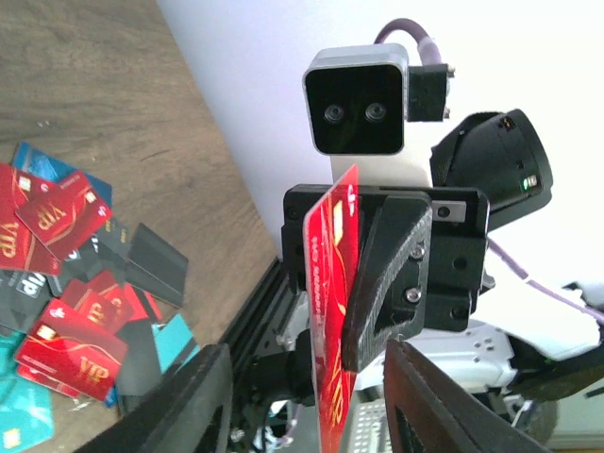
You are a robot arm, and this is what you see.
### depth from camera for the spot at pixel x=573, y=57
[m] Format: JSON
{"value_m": 0.544}

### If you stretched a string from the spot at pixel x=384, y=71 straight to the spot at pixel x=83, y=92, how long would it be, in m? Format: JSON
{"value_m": 0.398}

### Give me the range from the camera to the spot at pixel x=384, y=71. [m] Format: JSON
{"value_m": 0.144}

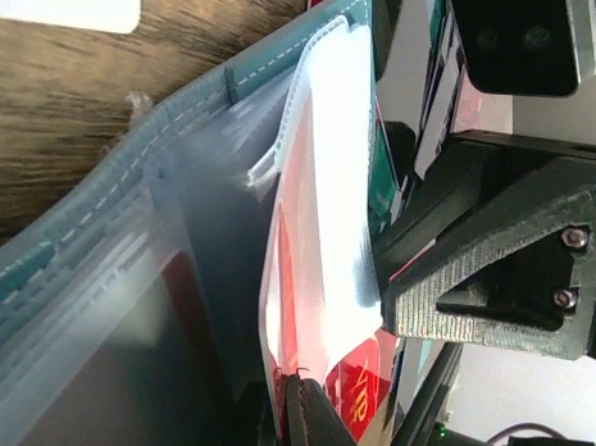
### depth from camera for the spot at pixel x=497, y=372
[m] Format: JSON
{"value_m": 0.752}

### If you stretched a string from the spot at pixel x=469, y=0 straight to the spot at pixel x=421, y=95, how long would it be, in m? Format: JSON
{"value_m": 0.040}

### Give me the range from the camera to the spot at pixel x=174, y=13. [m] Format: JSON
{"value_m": 0.072}

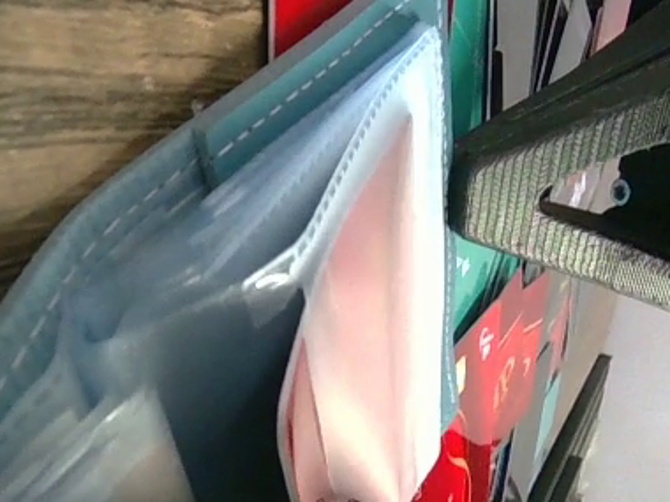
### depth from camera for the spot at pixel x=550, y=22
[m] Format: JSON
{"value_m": 0.181}

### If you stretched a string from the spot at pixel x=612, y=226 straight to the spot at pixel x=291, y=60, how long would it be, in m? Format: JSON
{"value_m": 0.089}

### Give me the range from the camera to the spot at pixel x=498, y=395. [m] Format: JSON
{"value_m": 0.210}

